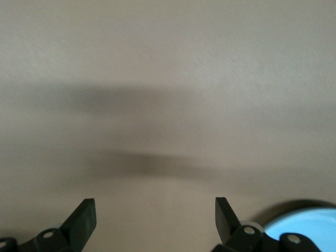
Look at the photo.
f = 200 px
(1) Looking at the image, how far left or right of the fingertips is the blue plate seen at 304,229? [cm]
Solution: 18.7 centimeters to the right
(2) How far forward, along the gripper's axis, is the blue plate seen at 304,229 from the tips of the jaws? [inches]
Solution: 3.4 inches
